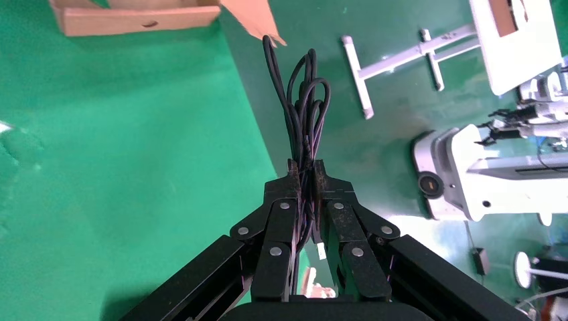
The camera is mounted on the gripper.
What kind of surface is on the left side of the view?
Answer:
A flat green surface
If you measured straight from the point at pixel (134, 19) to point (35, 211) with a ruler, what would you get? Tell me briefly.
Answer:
I get 23 centimeters.
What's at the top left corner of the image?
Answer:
Part of an open cardboard box
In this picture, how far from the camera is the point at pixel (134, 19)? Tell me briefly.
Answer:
Its depth is about 32 centimeters.
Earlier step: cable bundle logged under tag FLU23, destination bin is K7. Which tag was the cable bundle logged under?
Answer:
The cable bundle was logged under tag FLU23.
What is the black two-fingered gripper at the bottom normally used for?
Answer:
It's used to grasp and hold objects so the robot can move them.
